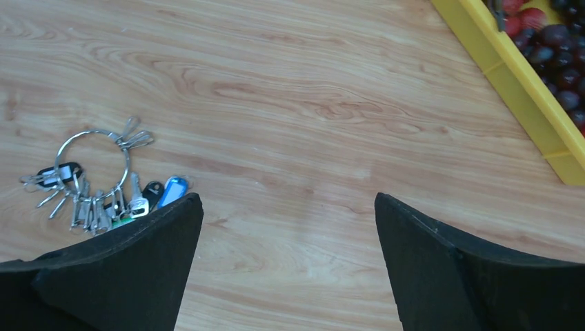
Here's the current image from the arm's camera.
How far does pixel (230, 273) lie from the point of view of this shot? Answer: 0.335 m
How far does pixel (180, 259) lie from the point of view of this shot? Answer: 0.120 m
How far does pixel (361, 42) lie from the point of view of this shot? Answer: 0.375 m
How far does pixel (488, 55) lie from the point of view of this shot? Answer: 0.345 m
How far does pixel (334, 44) lie from the point of view of this shot? Answer: 0.373 m
How far does pixel (248, 101) lie from the point of view of this shot? Answer: 0.360 m
From where this photo was taken, how far away is pixel (301, 67)? Answer: 0.367 m
